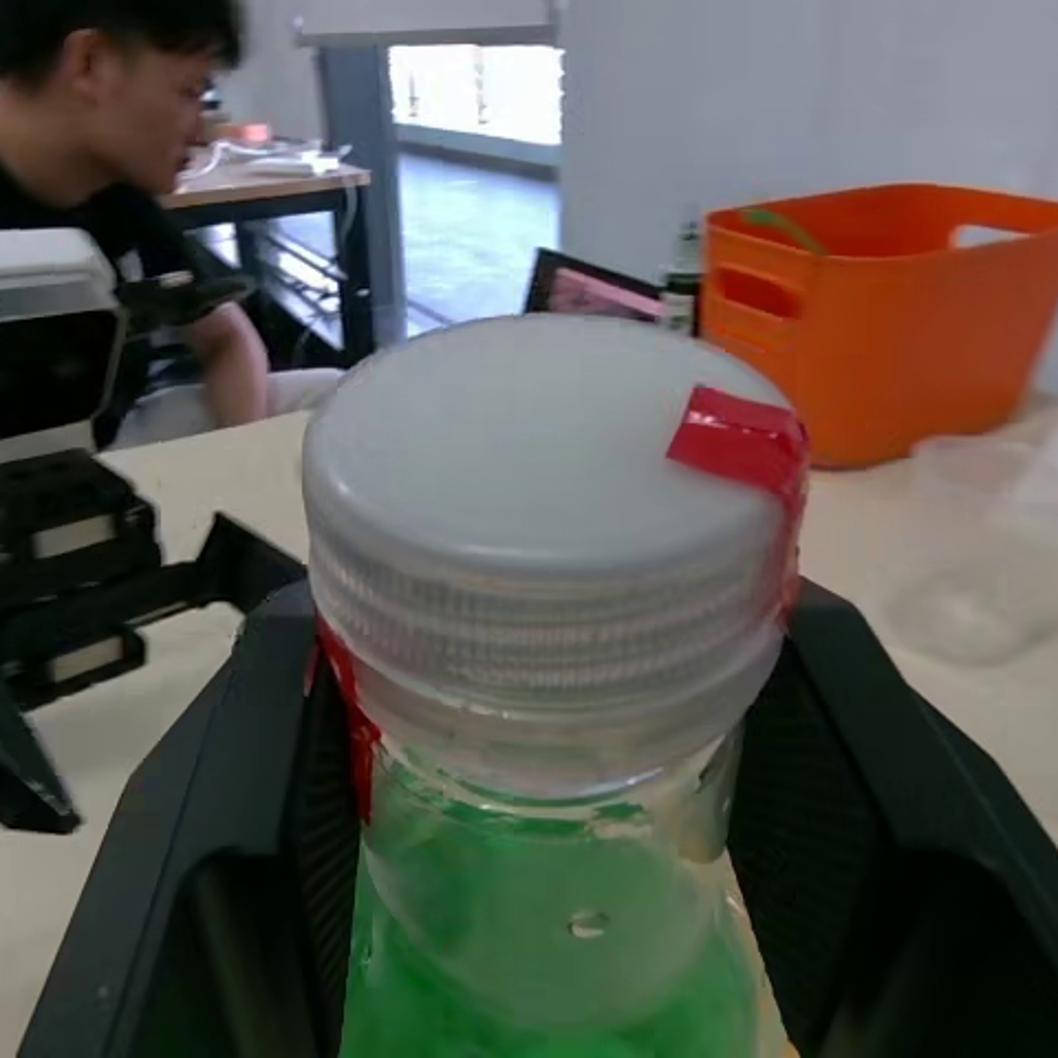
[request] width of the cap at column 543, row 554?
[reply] 33 mm
